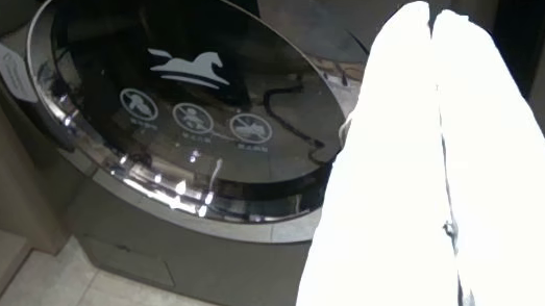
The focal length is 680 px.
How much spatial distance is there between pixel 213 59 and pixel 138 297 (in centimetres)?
70.3

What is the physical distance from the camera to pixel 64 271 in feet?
4.605

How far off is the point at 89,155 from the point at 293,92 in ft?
1.186

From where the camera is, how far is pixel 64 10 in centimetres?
79.7

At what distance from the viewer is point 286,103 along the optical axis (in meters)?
0.802

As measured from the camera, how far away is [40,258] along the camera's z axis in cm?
142.5

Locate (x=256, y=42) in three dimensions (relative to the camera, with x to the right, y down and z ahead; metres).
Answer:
(-0.016, -0.119, 0.734)

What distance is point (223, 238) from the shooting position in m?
1.070

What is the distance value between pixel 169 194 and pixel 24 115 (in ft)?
0.734

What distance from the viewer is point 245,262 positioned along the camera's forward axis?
1131 mm

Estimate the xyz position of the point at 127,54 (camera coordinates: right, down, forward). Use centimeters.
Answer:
(-16.8, -11.7, 82.7)

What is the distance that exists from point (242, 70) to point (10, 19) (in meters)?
0.281

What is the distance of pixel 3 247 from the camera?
1.402 meters

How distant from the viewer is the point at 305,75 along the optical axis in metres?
0.748

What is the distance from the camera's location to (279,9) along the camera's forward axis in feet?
2.210

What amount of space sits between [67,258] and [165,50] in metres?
0.747

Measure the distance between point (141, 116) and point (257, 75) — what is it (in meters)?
0.206

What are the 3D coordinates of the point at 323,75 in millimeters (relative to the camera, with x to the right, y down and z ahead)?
(55, -84, 735)
